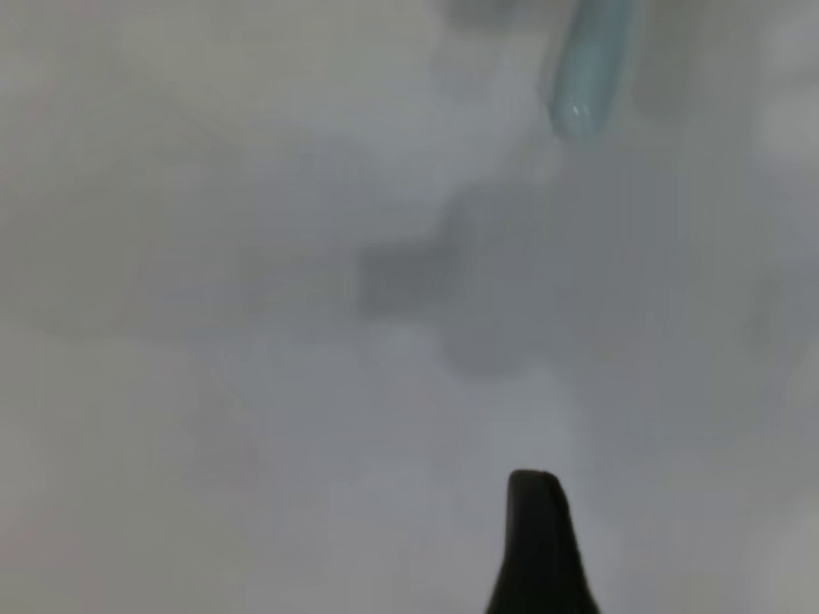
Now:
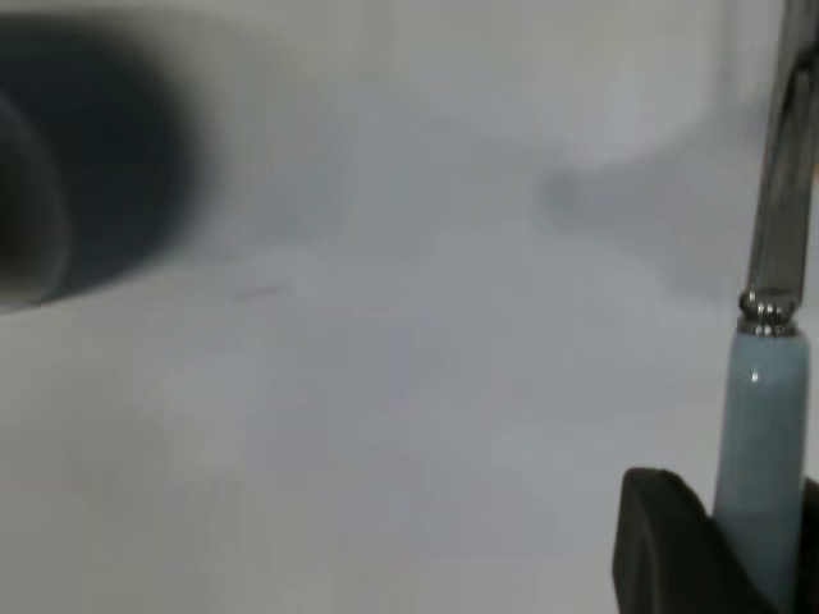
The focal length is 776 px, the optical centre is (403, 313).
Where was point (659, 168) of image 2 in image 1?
out of view
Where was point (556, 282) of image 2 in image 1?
[222, 120]
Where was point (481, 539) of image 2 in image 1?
[168, 478]
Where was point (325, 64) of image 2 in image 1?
out of view
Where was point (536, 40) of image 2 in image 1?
out of view
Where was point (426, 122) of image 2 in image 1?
out of view
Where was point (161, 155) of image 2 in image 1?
out of view
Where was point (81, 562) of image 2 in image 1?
out of view
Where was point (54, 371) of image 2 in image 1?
out of view
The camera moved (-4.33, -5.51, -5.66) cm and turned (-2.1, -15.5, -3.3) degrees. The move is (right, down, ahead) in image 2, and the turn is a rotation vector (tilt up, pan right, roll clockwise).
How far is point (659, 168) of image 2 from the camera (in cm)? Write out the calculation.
Same point in image 1: out of view, so can't triangulate
Estimated depth ~ 26.6 cm
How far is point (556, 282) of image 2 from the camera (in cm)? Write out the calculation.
Same point in image 1: (222, 120)
Lens distortion: small
Without the rotation = (222, 120) rotated by (2.1, 15.5, 3.3) degrees = (446, 90)
Parallax in y = 90 - 282 = -192 px
Pixels from centre = 90 - 313 = -223 px
Depth = (focal length * move down - pixels from centre * move ahead) / parallax = (776 * (-5.51) - (-223) * (-5.66)) / (-192) = (-4275.76 - 1262.18) / (-192) = -5537.94 / (-192) = 28.8 cm
